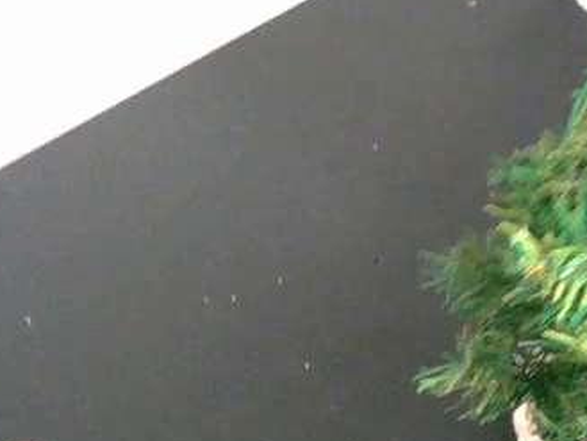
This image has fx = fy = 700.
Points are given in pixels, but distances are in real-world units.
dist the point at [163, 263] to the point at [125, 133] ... 16.8 centimetres
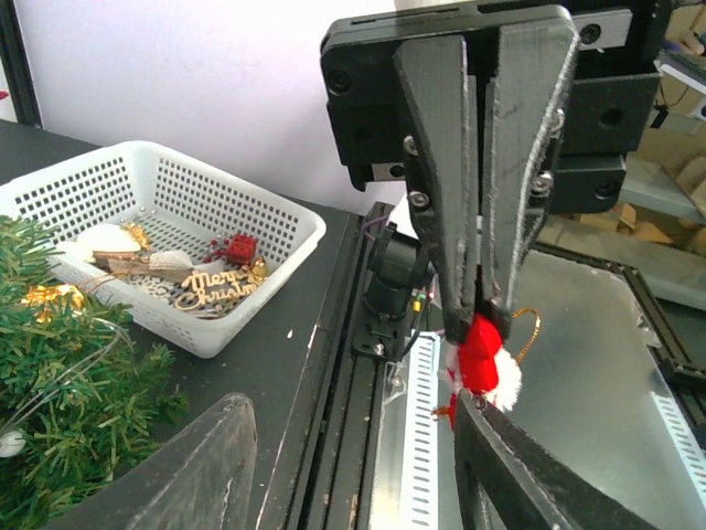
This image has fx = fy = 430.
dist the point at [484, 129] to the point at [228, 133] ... 81.6 centimetres
